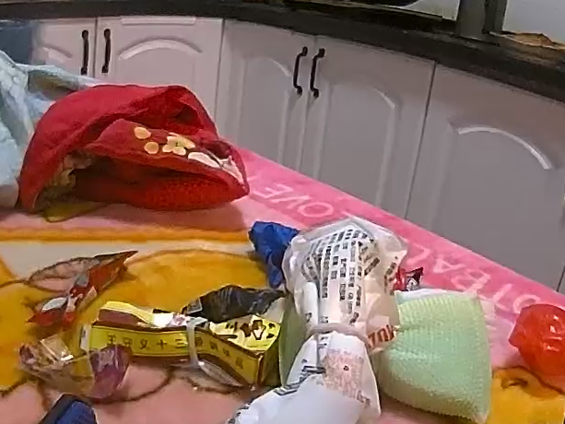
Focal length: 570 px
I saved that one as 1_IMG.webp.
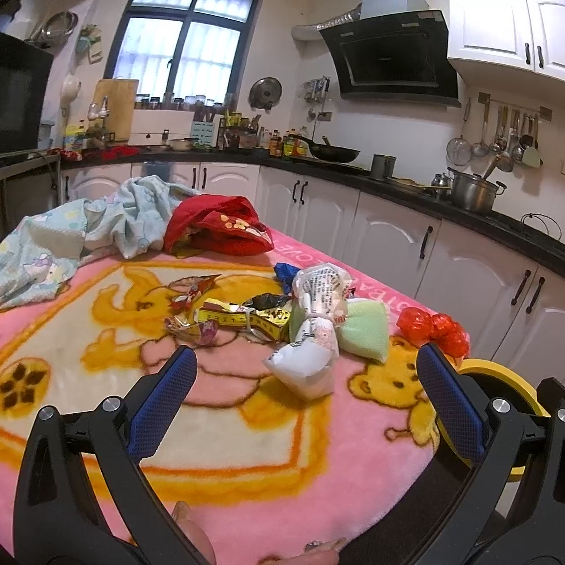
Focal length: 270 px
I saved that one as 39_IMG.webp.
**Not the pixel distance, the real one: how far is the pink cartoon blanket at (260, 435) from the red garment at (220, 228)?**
Around 0.387 metres.

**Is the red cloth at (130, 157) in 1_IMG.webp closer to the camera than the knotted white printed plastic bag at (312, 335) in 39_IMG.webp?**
No.

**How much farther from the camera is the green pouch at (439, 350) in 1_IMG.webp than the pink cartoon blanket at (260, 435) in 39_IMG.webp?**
0.128 metres.

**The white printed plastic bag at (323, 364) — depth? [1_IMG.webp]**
Around 0.266 metres.

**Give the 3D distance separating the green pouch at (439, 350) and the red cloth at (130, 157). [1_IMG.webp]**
Around 0.331 metres.

